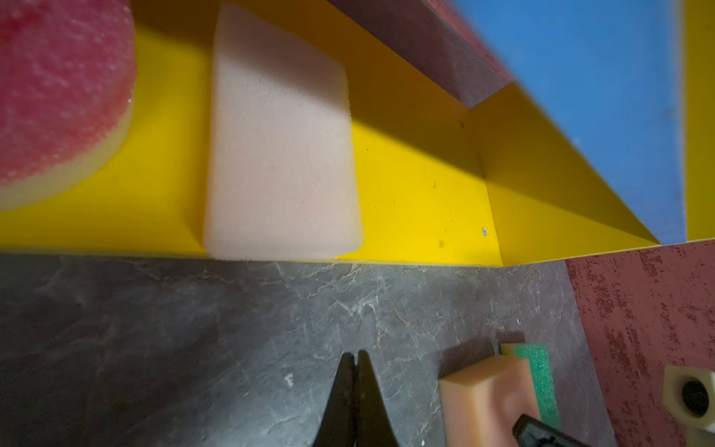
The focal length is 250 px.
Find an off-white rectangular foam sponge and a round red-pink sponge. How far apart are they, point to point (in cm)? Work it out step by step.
Off-white rectangular foam sponge: at (281, 199), depth: about 11.0 cm
Round red-pink sponge: at (68, 72), depth: about 6.9 cm
Offset in the image plane: about 5.5 cm
Depth offset = 11.0 - 6.9 = 4.1 cm
Straight-line distance = sqrt(offset in the image plane^2 + depth offset^2) = sqrt(5.5^2 + 4.1^2) = 6.9 cm
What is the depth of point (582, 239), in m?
0.235
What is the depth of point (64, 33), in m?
0.070
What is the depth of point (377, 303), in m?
0.179
